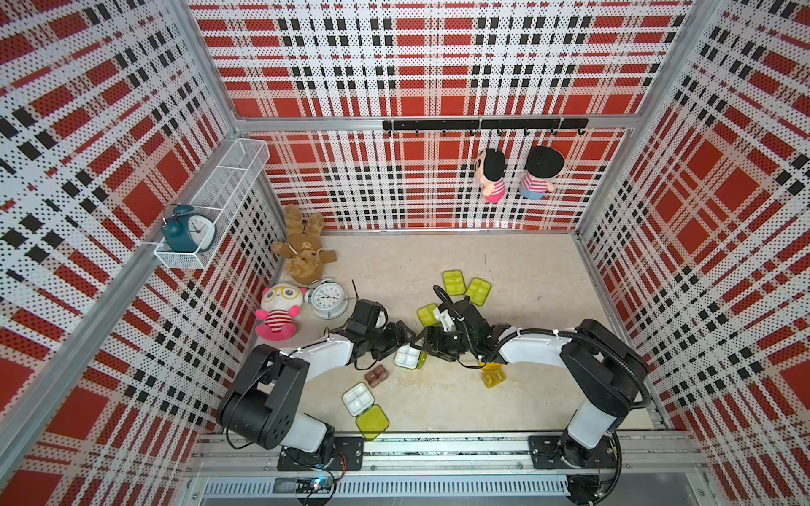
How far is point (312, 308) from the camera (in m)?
0.996
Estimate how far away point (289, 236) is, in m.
1.109
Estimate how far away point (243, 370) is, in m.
0.469
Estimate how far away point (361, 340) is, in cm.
68.0
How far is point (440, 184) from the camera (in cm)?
113.2
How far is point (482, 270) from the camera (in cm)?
112.2
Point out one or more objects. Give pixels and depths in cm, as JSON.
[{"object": "small yellow transparent pillbox", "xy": [491, 379], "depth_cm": 84.7}, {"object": "pink dressed hanging doll", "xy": [490, 169], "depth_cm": 96.3}, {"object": "blue dressed hanging doll", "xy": [543, 163], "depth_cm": 93.9}, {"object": "white wire shelf basket", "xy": [217, 200], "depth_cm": 78.8}, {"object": "open green pillbox front", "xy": [371, 423], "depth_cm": 80.4}, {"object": "brown teddy bear", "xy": [303, 250], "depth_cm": 105.1}]
